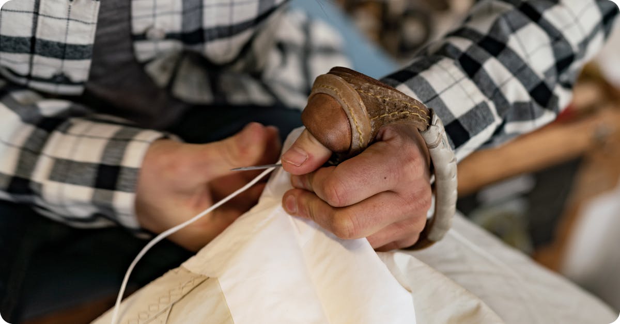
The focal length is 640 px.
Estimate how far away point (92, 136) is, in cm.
47.1
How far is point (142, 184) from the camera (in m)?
0.453
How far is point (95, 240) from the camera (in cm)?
49.3
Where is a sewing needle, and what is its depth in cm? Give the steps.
Location: (257, 167)
Opposite edges: (230, 169), (281, 165)
Span in the image = sqrt((281 - 230)^2 + (169 - 165)^2) = 51 px
Real span ≈ 3.3 cm
Distance = focal length * real span / span in the image = 640 * 3.3 / 51 = 41.4 cm
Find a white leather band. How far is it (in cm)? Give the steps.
Location: (441, 178)
Opposite edges: (431, 109), (443, 237)
Span in the image = sqrt((443 - 431)^2 + (237 - 109)^2) = 129 px
Real span ≈ 7.8 cm
Distance = focal length * real span / span in the image = 640 * 7.8 / 129 = 38.7 cm
